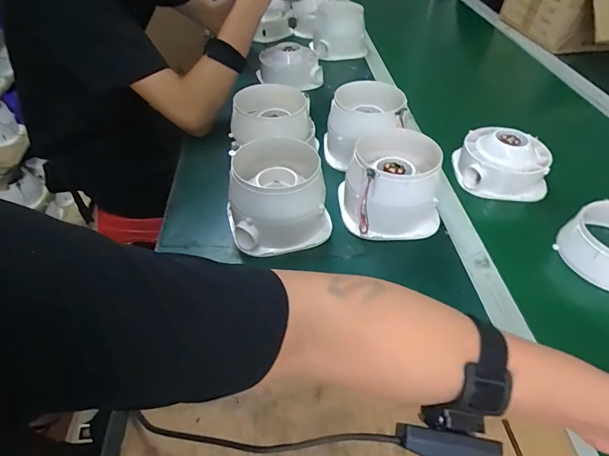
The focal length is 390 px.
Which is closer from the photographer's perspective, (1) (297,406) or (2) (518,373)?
(2) (518,373)

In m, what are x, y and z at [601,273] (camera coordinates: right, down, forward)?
(0.365, 0.056, 0.479)

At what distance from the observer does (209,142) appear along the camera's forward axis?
720mm

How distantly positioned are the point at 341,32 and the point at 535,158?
587mm

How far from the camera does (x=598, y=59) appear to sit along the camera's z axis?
0.980 meters

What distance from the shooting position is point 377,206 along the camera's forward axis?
49.9cm

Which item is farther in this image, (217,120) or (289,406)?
(217,120)

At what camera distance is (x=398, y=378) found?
273 millimetres

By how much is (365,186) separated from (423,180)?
0.072m

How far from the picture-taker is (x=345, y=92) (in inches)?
25.36

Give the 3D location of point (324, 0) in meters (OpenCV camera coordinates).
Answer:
(0.052, -0.600, 1.027)

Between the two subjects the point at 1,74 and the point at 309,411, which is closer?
the point at 309,411

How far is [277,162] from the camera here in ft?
1.823

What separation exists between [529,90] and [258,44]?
815 millimetres

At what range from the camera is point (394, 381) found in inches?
10.81

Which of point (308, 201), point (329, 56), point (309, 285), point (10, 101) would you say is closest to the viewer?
point (309, 285)

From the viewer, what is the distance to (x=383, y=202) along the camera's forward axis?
1.630ft

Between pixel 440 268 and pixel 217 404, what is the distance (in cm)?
32.0

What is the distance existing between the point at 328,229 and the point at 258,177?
0.118 m

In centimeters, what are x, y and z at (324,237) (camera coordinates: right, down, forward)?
(2.7, 1.4, 53.1)

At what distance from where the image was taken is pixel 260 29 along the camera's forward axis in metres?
1.077

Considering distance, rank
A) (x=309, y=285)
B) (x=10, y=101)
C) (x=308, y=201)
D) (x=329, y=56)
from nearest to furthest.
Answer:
1. (x=309, y=285)
2. (x=308, y=201)
3. (x=329, y=56)
4. (x=10, y=101)

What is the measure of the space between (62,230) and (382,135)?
468 mm
